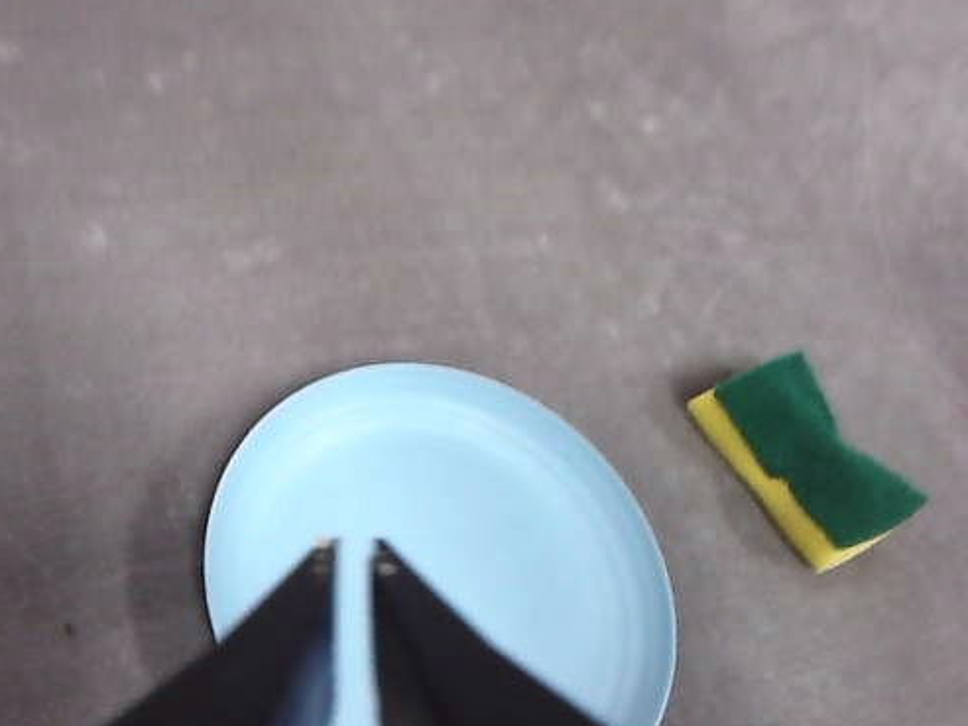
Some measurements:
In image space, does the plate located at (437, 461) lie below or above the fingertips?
above
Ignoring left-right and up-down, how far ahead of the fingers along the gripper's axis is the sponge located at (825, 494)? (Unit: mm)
276
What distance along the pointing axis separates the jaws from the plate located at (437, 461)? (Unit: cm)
26.1
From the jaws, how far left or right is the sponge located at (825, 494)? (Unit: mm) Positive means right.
229
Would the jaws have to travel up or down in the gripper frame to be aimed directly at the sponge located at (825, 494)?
down
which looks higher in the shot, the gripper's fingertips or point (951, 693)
the gripper's fingertips
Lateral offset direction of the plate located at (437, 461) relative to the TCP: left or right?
right
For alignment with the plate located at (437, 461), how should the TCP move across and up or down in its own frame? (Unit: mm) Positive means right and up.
[39, -105]
